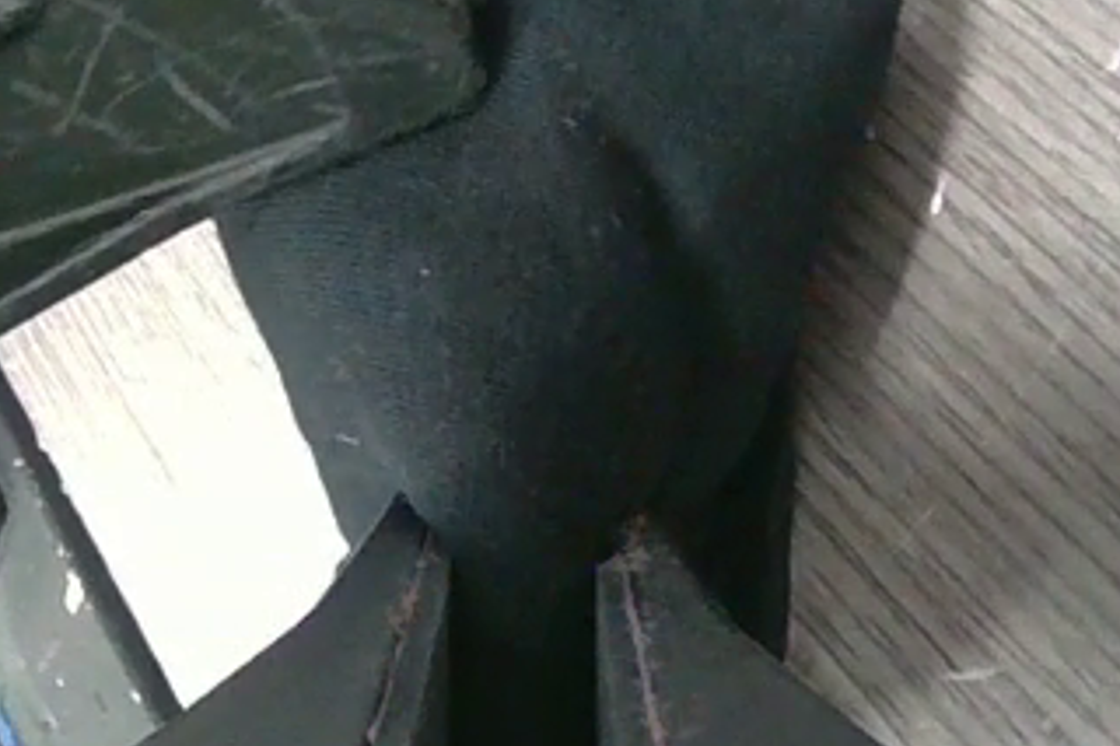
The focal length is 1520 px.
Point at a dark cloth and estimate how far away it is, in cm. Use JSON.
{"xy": [523, 285], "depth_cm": 12.6}
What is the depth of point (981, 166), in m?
0.135
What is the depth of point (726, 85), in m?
0.129
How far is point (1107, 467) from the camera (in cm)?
13.0
